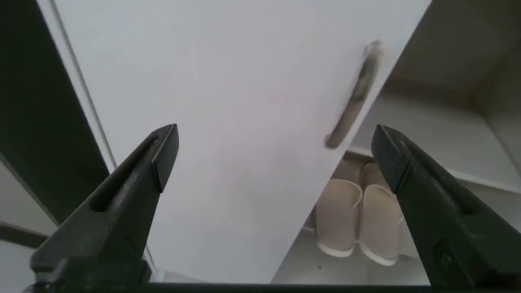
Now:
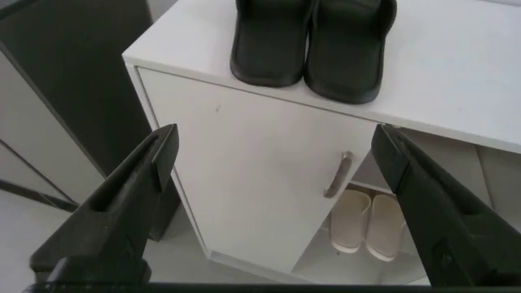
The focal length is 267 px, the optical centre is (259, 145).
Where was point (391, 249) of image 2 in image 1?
[392, 251]
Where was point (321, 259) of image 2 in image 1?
[302, 276]
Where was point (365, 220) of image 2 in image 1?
[357, 217]
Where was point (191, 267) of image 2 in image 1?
out of view
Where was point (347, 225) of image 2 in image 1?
[336, 224]
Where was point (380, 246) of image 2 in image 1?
[377, 247]
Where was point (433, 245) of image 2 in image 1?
on the gripper
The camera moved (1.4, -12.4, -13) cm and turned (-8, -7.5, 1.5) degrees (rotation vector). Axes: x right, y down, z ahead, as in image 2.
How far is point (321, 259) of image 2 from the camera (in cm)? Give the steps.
In image 1: (302, 276)
Lens distortion: small
Without the rotation = (302, 276) rotated by (8, 7.5, -1.5) degrees = (338, 234)
Disparity in y = 234 - 259 = -25 px
Pixels from centre = 234 - 145 = 89 px
Depth = (focal length × move down - pixels from centre × move ahead) / disparity = (267 × (-12.4) - 89 × (-13)) / (-25) = (-3310.8 - (-1157)) / (-25) = -2153.8 / (-25) = 86.2 cm
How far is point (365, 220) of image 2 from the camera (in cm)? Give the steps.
In image 1: (357, 217)
Lens distortion: small
Without the rotation = (357, 217) rotated by (8, 7.5, -1.5) degrees = (397, 178)
Disparity in y = 178 - 220 = -42 px
Pixels from centre = 178 - 145 = 33 px
Depth = (focal length × move down - pixels from centre × move ahead) / disparity = (267 × (-12.4) - 33 × (-13)) / (-42) = (-3310.8 - (-429)) / (-42) = -2881.8 / (-42) = 68.6 cm
